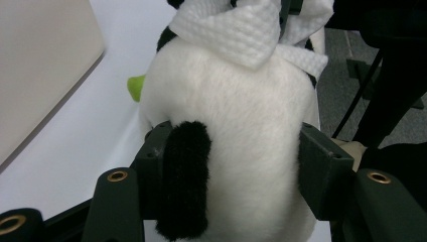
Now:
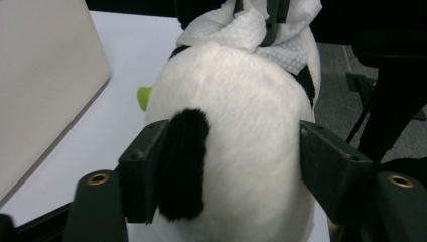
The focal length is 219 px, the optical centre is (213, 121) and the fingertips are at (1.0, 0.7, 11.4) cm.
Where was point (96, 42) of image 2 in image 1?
[89, 15]
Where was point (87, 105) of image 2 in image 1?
[80, 81]
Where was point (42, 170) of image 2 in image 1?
[35, 146]
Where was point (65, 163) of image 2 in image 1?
[59, 140]
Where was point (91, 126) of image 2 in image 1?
[84, 103]
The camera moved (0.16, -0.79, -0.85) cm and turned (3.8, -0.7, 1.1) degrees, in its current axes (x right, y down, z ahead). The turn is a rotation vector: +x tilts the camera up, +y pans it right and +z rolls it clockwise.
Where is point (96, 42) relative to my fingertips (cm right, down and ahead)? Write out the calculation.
In image 1: (89, 15)
Lens distortion: small
Corrected for the turn = (89, 15) rotated by (-3.8, 0.7, -1.1) degrees = (94, 35)
Disparity in y = 35 - 42 = -7 px, too small to triangulate
Depth by eye ≈ 27.8 cm
Right of the camera ≈ -15.0 cm
Down from the camera ≈ -10.0 cm
Offset = (right, down, depth) - fingertips = (-15.0, -10.0, 27.8) - (1.0, 0.7, 11.4) = (-16.0, -10.7, 16.4) cm
Between the fingers? no
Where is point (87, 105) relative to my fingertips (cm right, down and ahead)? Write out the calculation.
In image 1: (80, 81)
Lens distortion: small
Corrected for the turn = (80, 81) rotated by (-3.8, 0.7, -1.1) degrees = (84, 99)
Disparity in y = 99 - 105 = -6 px, too small to triangulate
Depth by eye ≈ 29.3 cm
Right of the camera ≈ -17.1 cm
Down from the camera ≈ -2.1 cm
Offset = (right, down, depth) - fingertips = (-17.1, -2.1, 29.3) - (1.0, 0.7, 11.4) = (-18.1, -2.8, 17.9) cm
Between the fingers? no
